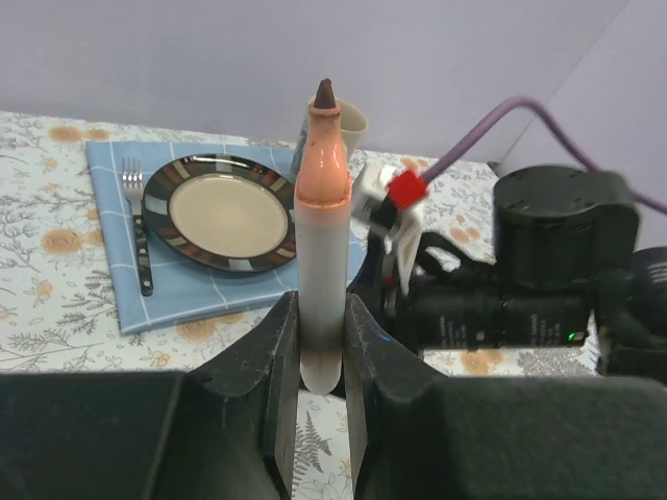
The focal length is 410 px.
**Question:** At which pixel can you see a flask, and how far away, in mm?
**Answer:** I don't see the flask anywhere in the frame.

**Question:** In the actual world, the spot at pixel (437, 38) is how far from the orange pen @ (320, 240)?
**Answer:** 730 mm

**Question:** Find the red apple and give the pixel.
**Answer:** This image doesn't seem to have a red apple in it.

